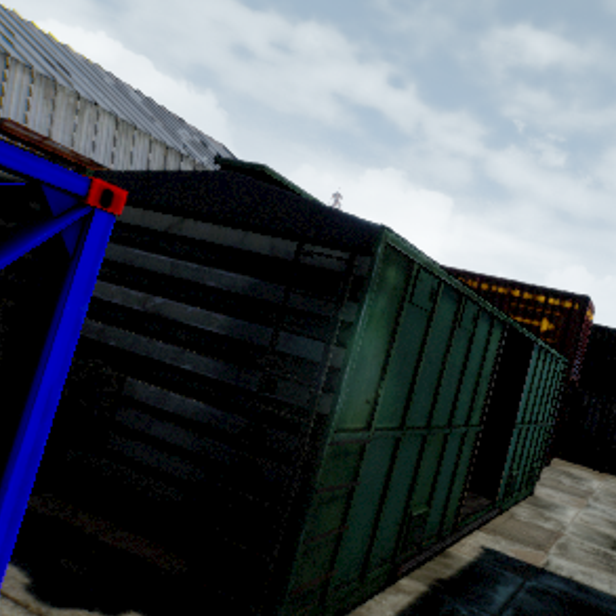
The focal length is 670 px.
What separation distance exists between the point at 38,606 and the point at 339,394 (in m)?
2.83

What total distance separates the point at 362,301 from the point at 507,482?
8.80m

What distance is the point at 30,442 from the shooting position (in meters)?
3.41

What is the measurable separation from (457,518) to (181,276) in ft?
19.0

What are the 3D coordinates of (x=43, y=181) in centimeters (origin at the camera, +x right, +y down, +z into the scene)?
(-115, -57, 316)

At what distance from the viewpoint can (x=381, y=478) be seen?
21.4 feet

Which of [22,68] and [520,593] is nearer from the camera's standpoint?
[520,593]

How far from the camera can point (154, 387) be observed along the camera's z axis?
603 centimetres

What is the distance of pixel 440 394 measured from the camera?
7.45 m

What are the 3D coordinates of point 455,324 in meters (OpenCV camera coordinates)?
(1.70, 0.19, 7.41)

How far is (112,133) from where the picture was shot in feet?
131

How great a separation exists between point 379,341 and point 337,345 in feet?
1.79

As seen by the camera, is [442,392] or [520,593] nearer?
[442,392]

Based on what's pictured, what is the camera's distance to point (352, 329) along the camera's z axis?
5204 mm

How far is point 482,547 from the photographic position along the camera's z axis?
1032cm

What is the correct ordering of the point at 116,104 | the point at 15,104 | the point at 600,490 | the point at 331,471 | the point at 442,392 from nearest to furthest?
the point at 331,471, the point at 442,392, the point at 600,490, the point at 15,104, the point at 116,104

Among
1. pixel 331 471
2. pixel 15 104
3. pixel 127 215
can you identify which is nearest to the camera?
pixel 331 471

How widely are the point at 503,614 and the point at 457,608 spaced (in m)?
0.61

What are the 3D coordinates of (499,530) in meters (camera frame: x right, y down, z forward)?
(3.47, 3.95, 11.72)

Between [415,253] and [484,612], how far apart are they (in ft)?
14.6

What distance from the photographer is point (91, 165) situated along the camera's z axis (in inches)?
348

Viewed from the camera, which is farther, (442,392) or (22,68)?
(22,68)

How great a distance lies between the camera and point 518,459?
13236 mm
